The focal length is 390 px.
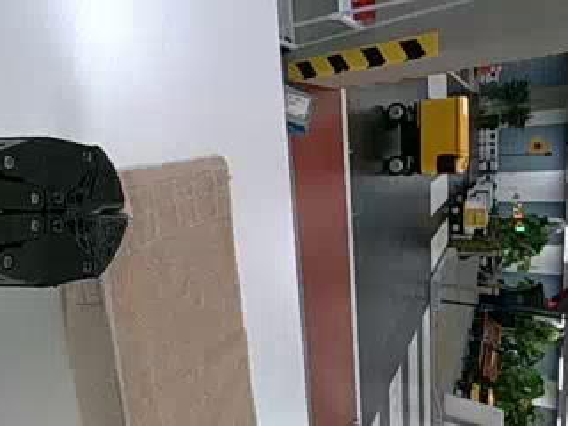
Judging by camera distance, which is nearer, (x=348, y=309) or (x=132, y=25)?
(x=132, y=25)

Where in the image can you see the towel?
(178, 283)

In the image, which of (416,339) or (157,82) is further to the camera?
(416,339)

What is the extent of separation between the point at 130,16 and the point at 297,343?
524mm

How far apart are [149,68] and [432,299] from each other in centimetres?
686.3

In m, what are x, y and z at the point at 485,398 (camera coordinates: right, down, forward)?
(4.236, 3.922, 8.421)

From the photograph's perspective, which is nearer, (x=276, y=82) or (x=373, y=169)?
(x=276, y=82)

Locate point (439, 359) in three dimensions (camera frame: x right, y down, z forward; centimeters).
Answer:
(278.3, 264.1, 713.7)

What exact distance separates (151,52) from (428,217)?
6482mm

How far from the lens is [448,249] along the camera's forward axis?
8.00m

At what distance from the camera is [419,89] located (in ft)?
18.48

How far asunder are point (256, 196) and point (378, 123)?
3.62 meters

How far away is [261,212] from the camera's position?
0.55 m

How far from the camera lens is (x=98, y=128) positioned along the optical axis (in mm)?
335

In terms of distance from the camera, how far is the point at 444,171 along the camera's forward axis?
381.1 cm

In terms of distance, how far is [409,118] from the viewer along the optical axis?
3.96 m

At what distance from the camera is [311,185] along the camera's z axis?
2.56 metres

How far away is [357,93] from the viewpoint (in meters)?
3.33
